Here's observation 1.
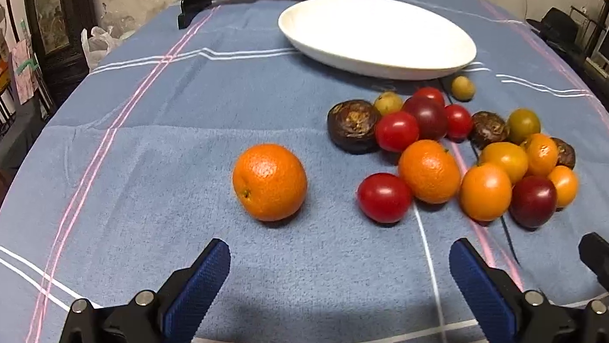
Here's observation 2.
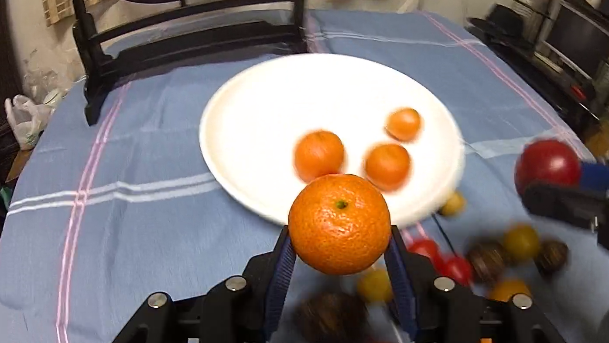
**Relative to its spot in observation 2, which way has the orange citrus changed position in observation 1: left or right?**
Left

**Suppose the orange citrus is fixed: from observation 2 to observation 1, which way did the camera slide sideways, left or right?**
Right

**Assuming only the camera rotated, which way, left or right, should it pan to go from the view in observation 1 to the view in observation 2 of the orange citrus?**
Left

